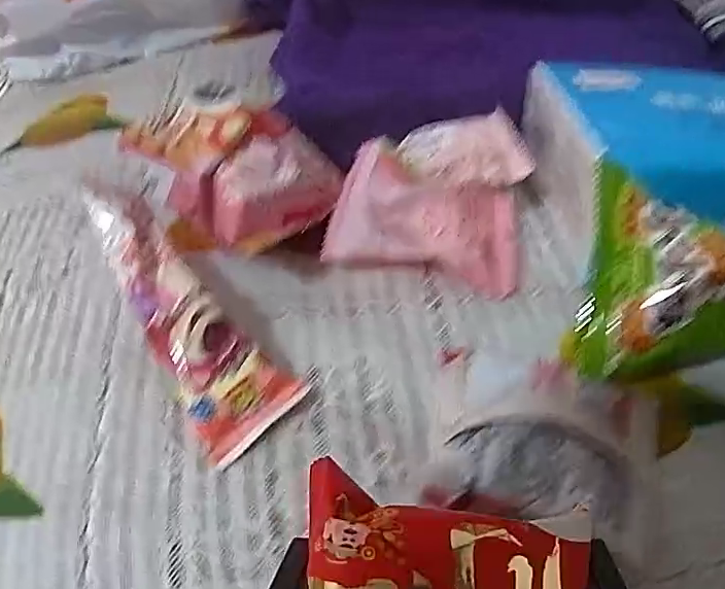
Say whether the fruit-print tablecloth at (x=46, y=318) is located less than 11 centimeters from the camera that shot this. (yes/no) Answer: No.
What's the depth of the spot at pixel (x=401, y=575) in this frame? (Unit: cm) Round it. Answer: 9 centimeters.
Camera-to-spot at pixel (x=702, y=46) range? (Unit: cm) Round it. Answer: 40 centimeters.
how far away is the spot at pixel (x=533, y=319) from the camera in this shot
(Unit: cm) Round it. Answer: 23 centimeters.
